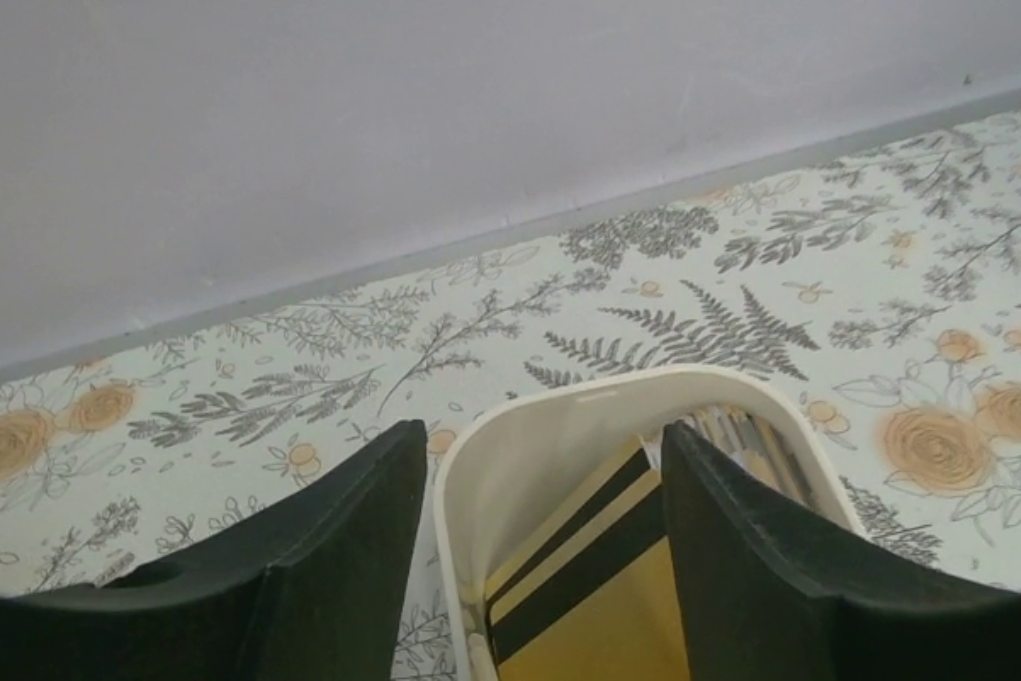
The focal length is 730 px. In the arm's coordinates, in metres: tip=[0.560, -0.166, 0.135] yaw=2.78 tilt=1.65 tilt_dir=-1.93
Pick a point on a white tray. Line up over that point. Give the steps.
White tray: at (503, 498)
Spot straight below the gripper: (566, 590)
Offset right in the image ~ -0.021 m
Offset up in the image ~ 0.038 m
Image right, in the arm's axes = (cos(yaw), sin(yaw)) = (cos(2.78), sin(2.78)) = (-0.935, 0.354)
Image up, in the arm's axes = (-sin(yaw), cos(yaw)) = (-0.354, -0.935)
Move = offset right * image right + offset up * image up = -0.021 * (-0.935, 0.354) + 0.038 * (-0.354, -0.935) = (0.006, -0.043) m
Goal = tip + move = (0.560, -0.166) + (0.006, -0.043) = (0.566, -0.209) m
Distance to move = sqrt(0.006**2 + (-0.043)**2) = 0.043 m
Already lined up (within 0.02 m)? 0.043 >= 0.02, so no
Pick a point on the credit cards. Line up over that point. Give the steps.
Credit cards: at (588, 617)
Spot straight below the gripper: (566, 590)
Offset right in the image ~ 0.005 m
Offset up in the image ~ -0.009 m
Image right, in the arm's axes = (cos(yaw), sin(yaw)) = (cos(2.78), sin(2.78)) = (-0.935, 0.354)
Image up, in the arm's axes = (-sin(yaw), cos(yaw)) = (-0.354, -0.935)
Move = offset right * image right + offset up * image up = 0.005 * (-0.935, 0.354) + (-0.009) * (-0.354, -0.935) = (-0.001, 0.010) m
Goal = tip + move = (0.560, -0.166) + (-0.001, 0.010) = (0.559, -0.156) m
Distance to move = sqrt((-0.001)**2 + 0.010**2) = 0.010 m
Already lined up (within 0.02 m)? 0.010 < 0.02, so yes
